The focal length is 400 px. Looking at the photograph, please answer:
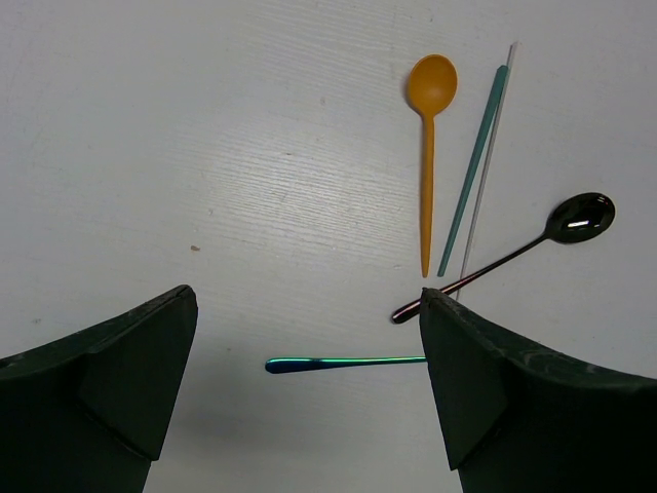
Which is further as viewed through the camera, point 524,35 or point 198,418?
point 524,35

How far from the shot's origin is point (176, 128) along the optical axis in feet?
0.997

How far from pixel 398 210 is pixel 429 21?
16.4 centimetres

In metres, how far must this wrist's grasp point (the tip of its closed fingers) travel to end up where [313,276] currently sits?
0.164

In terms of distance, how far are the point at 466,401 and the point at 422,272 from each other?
23.1 cm

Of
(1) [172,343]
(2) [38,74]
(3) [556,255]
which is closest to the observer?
(1) [172,343]

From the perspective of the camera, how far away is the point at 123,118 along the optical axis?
0.299 metres

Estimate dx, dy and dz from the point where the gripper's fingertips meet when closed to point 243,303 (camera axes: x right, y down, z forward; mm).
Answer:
(-53, 23, 156)

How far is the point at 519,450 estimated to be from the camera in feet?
0.241

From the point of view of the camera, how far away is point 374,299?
0.320m

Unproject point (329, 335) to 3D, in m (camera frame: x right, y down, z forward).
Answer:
(0.006, 0.066, 0.313)

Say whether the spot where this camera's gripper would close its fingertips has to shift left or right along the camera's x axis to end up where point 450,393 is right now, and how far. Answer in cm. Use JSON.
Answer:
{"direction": "right", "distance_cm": 4.2}

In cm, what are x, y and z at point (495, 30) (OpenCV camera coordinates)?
(15.2, -19.1, 34.7)

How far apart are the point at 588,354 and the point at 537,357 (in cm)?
33.1

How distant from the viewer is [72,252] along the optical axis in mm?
290

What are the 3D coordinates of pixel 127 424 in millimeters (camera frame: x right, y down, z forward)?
(-48, 43, 98)

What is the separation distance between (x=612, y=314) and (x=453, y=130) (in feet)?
0.703

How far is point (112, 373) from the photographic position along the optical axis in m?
0.091

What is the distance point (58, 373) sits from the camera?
7.3 centimetres

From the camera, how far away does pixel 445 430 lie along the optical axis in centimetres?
11.8

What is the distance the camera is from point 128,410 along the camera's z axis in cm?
9.9

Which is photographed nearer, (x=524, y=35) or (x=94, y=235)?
(x=94, y=235)

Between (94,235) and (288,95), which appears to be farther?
(288,95)

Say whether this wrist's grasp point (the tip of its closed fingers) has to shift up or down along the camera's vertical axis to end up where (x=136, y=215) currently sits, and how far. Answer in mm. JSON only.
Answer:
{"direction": "up", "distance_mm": 43}

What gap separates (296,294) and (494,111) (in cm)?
22.8

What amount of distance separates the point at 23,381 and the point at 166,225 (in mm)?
248

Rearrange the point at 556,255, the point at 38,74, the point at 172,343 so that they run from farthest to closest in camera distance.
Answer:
1. the point at 556,255
2. the point at 38,74
3. the point at 172,343
